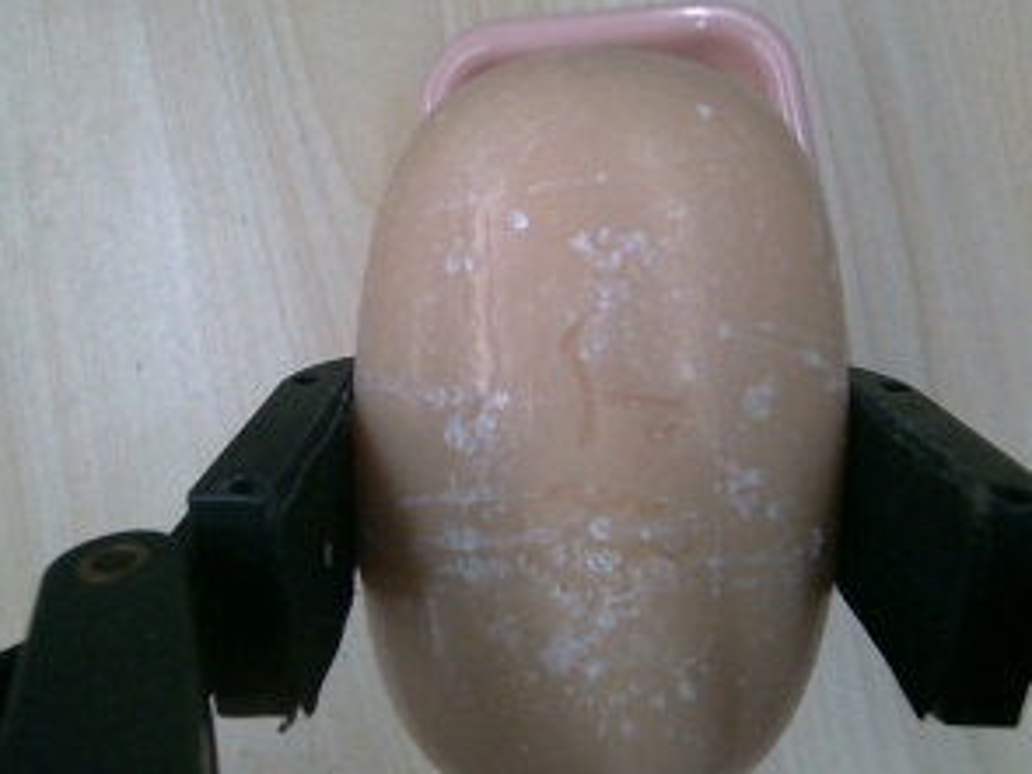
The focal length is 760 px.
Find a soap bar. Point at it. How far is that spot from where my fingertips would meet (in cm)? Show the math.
Where the fingertips would meet: at (573, 397), depth ≈ 11.2 cm
Soap bar: at (599, 358), depth ≈ 7.1 cm
Forward = object depth - fingertip depth = 7.1 - 11.2 = -4.1 cm
Right of the fingertips ≈ -0.1 cm
Down from the fingertips ≈ -0.6 cm
Straight-line distance = √(forward² + right² + down²) = √((-4.1)² + (-0.1)² + (-0.6)²) = 4.1 cm
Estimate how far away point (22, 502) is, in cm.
18.9
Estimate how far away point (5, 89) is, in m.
0.195
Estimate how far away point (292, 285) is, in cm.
19.4
